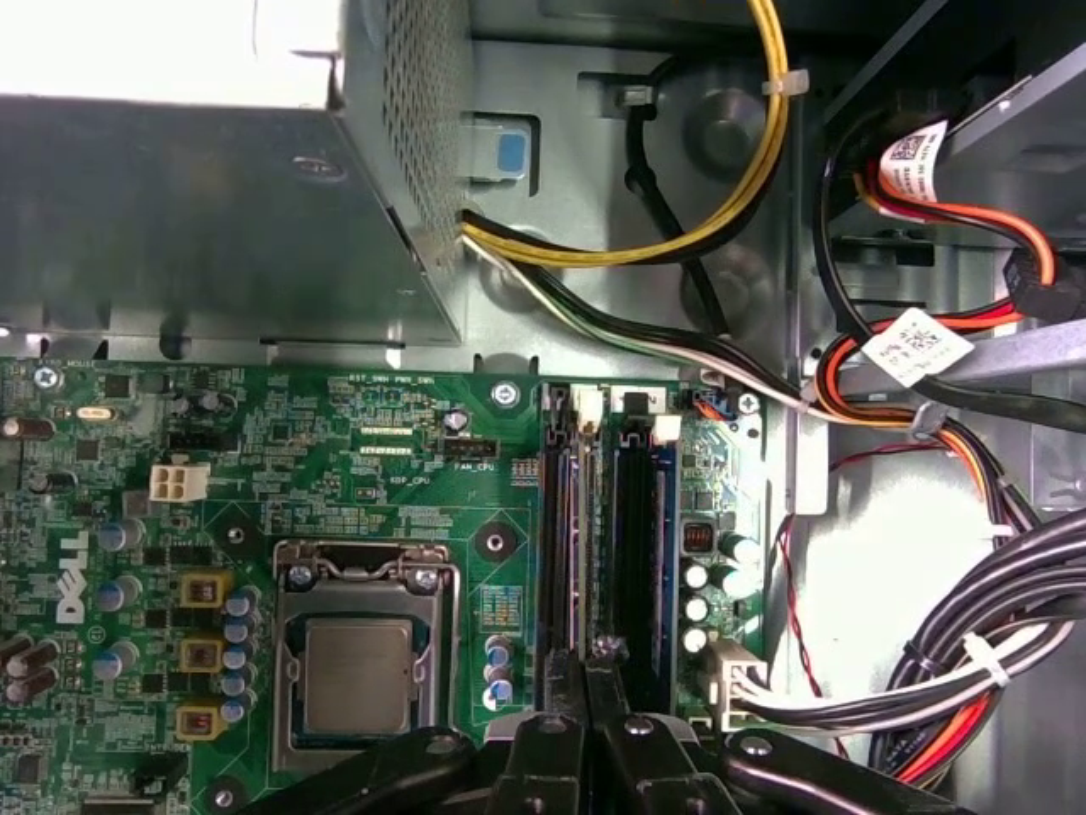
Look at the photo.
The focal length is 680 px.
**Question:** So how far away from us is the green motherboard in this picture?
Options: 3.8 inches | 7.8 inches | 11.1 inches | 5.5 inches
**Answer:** 7.8 inches

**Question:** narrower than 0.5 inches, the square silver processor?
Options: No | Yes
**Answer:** No

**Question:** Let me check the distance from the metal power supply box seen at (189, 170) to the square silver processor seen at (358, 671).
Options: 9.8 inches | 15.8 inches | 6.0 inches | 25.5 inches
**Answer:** 6.0 inches

